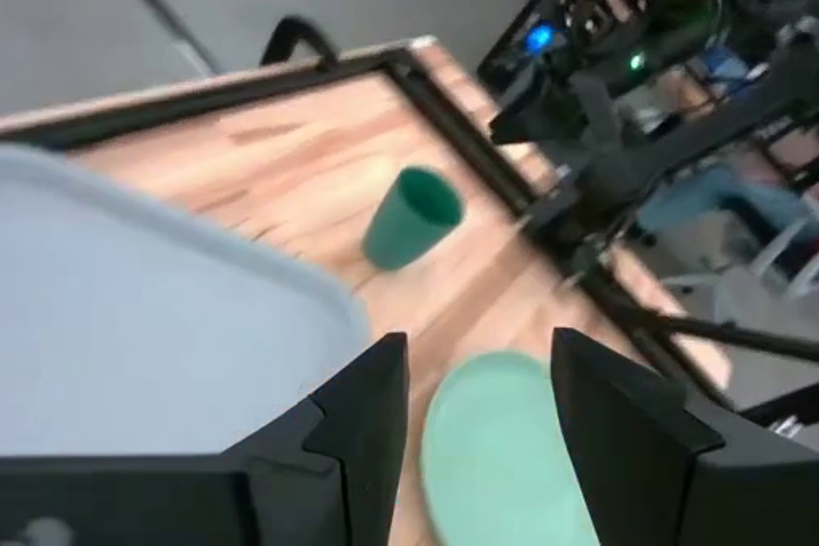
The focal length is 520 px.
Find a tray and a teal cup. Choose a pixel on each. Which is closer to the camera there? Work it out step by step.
Tray: at (124, 331), depth ≈ 39.1 cm
Teal cup: at (423, 227), depth ≈ 49.5 cm
Compare the depths: 39.1 < 49.5
Closer to the camera: tray
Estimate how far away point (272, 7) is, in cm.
219.1
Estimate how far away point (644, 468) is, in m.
0.068
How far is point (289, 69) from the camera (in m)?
0.641
